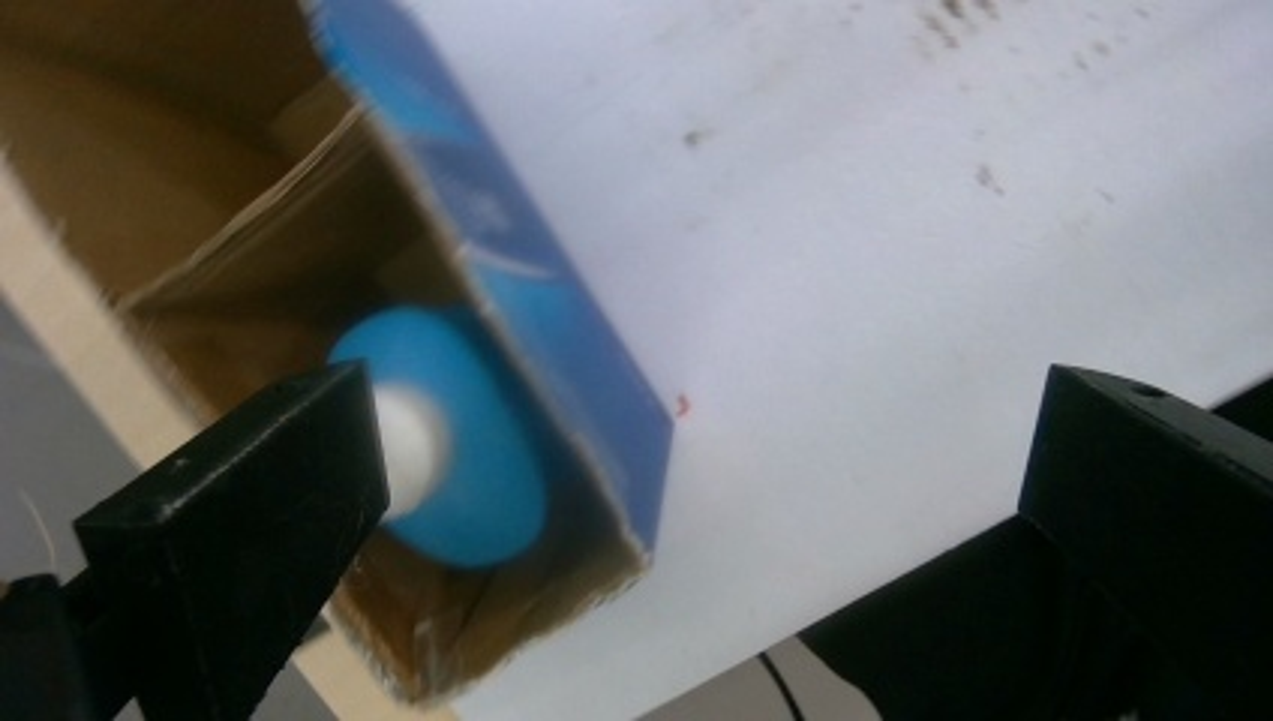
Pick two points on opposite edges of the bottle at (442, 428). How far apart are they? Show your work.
Real size ≈ 8.0 cm
Edge pixels: (405, 306), (484, 562)
Apparent size = √((484 - 405)² + (562 - 306)²) = 268 px
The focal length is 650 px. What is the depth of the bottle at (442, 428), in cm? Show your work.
Depth = focal length × real size / apparent size = 650 × 8.0 / 268 = 19.4 cm
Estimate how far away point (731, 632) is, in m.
0.366
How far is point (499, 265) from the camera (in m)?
0.206
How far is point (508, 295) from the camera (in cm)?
19.5
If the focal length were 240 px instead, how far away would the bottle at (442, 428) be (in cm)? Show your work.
Depth = focal length × real size / apparent size = 240 × 8.0 / 268 = 7.2 cm
